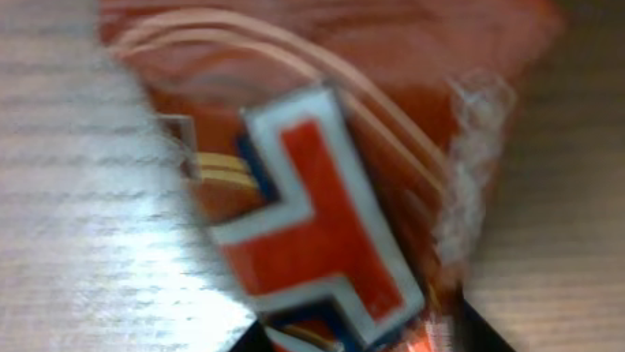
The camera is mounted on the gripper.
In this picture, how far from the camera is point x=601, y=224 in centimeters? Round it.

9

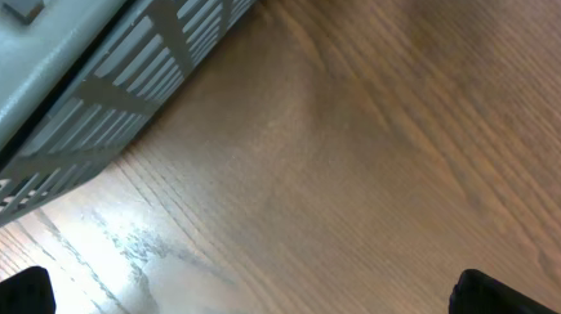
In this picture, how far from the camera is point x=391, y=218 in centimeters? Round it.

36

